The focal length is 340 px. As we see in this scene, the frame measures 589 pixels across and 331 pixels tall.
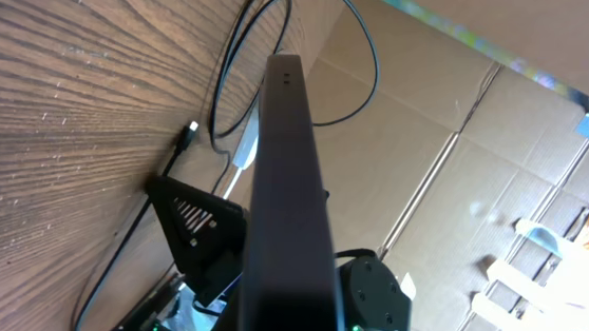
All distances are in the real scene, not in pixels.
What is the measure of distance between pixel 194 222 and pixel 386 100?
79.2cm

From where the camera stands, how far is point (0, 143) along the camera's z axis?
0.131 meters

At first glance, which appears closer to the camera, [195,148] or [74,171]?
[74,171]

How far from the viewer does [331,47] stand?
0.958 m

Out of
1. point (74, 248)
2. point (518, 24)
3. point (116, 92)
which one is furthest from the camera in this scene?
point (518, 24)

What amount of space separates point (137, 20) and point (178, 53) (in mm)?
57

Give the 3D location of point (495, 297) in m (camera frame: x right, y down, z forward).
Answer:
(0.578, 0.381, 0.997)

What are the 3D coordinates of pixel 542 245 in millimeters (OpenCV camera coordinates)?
(687, 222, 965)

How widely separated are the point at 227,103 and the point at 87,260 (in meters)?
0.211

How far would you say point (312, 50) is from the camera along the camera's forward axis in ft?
2.582

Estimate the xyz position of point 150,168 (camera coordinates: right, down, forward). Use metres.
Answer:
(-0.118, 0.002, 0.277)

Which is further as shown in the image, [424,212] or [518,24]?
[424,212]

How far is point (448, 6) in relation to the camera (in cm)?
82.6

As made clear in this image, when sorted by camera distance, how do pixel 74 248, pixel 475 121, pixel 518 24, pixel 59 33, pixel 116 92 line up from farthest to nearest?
pixel 475 121 > pixel 518 24 > pixel 74 248 > pixel 116 92 > pixel 59 33

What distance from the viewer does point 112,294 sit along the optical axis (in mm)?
347

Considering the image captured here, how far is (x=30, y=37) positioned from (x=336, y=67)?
0.897 m

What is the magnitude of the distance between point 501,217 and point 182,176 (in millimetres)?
933

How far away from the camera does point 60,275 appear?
0.748 feet

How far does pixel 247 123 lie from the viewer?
53.8cm

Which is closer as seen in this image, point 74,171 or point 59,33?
point 59,33

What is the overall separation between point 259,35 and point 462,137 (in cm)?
77.6

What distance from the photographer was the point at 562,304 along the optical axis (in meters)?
0.982

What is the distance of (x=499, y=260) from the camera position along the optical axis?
98.2 cm
